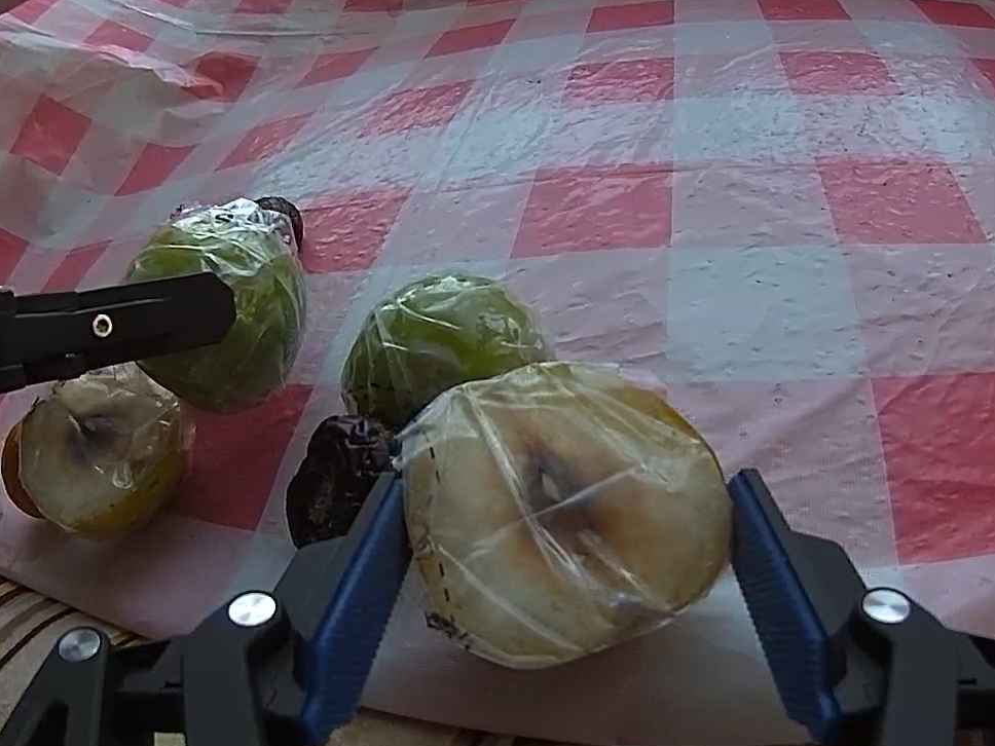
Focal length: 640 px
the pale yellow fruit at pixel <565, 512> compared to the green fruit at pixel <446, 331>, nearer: the pale yellow fruit
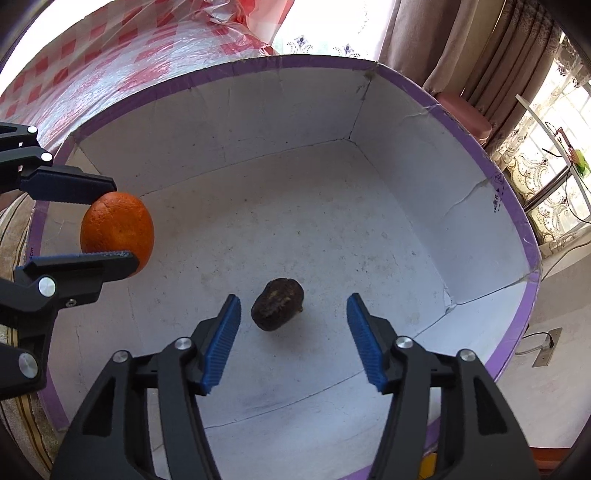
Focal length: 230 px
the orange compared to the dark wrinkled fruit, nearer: the orange
